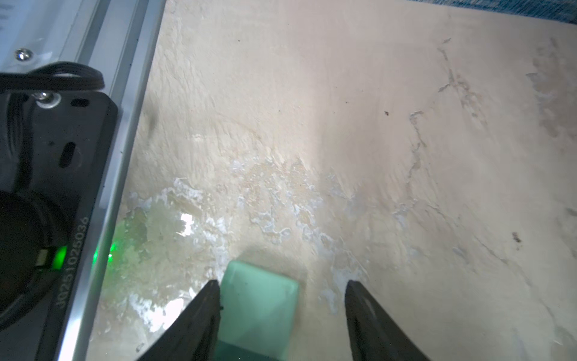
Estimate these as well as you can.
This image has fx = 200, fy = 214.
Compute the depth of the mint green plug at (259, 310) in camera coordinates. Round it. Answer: About 10 cm
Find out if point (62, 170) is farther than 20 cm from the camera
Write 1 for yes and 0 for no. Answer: 0
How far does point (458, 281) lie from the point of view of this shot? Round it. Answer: About 14 cm
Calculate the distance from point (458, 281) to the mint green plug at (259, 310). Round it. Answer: About 14 cm
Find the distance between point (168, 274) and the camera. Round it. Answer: About 12 cm
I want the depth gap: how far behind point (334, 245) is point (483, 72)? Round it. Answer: About 7 cm
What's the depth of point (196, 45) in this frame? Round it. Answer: About 18 cm
